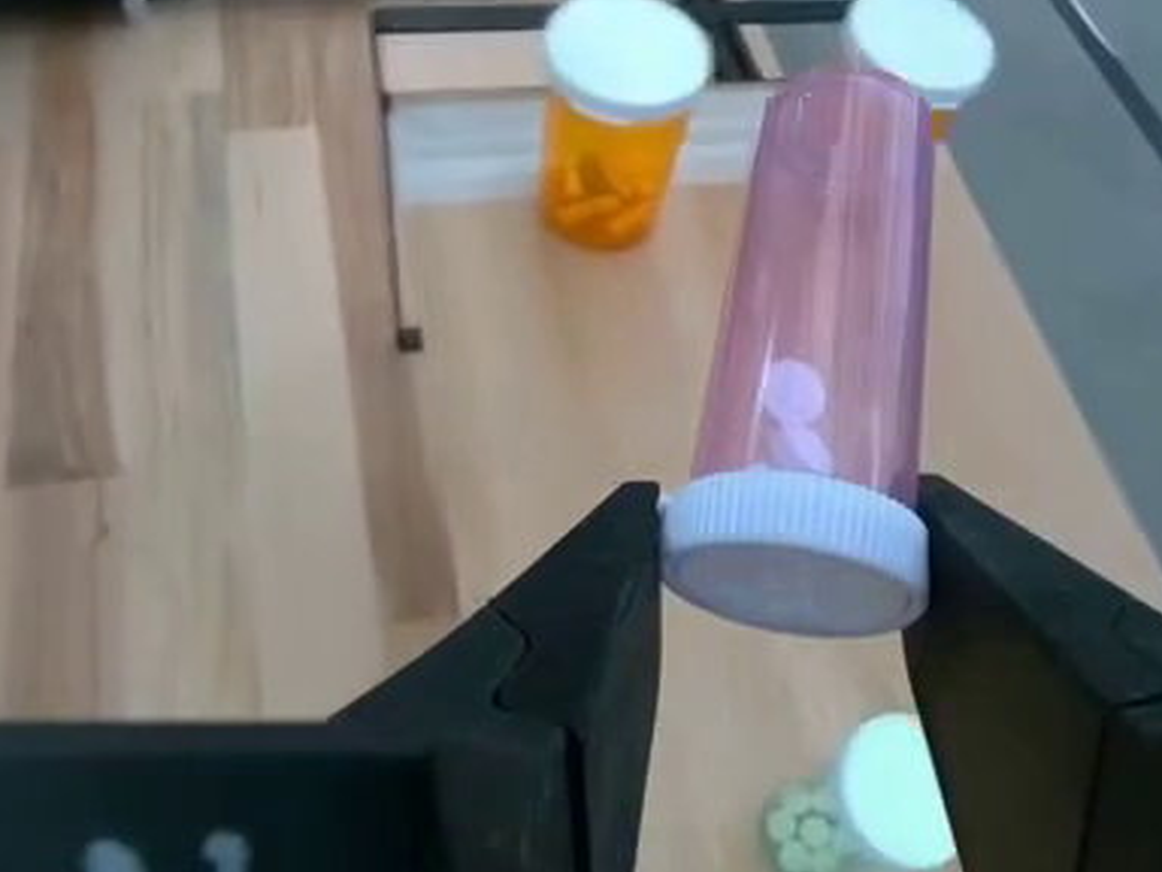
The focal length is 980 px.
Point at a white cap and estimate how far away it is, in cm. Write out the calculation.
Location: (627, 52)
Edges: (546, 57), (712, 57)
Apparent size = 712 - 546 = 166 px
Real size ≈ 4.5 cm
Distance = focal length × real size / apparent size = 980 × 4.5 / 166 = 26.6 cm
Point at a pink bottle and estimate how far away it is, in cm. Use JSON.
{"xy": [797, 537], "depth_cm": 8.7}
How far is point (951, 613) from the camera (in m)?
0.086
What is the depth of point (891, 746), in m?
0.180
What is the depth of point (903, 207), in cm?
11.5
